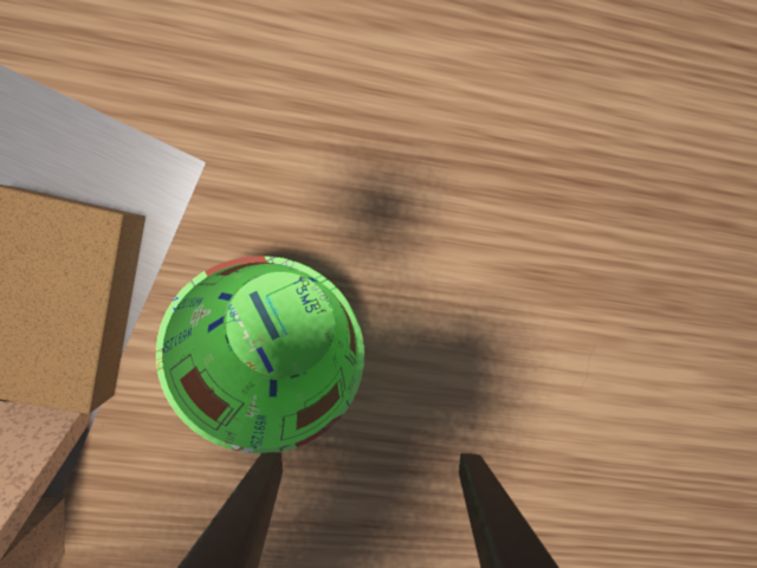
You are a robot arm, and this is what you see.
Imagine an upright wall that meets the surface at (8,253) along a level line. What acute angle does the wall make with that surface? about 90°
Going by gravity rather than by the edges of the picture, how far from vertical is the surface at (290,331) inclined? about 90°
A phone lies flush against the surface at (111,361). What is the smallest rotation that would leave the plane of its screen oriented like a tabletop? about 90°
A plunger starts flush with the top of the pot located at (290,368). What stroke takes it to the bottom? about 7.3 cm
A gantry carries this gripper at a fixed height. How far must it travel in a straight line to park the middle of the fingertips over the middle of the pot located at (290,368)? about 4.6 cm
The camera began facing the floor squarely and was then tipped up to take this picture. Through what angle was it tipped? about 9°
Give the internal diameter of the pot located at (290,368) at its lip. about 9.7 cm
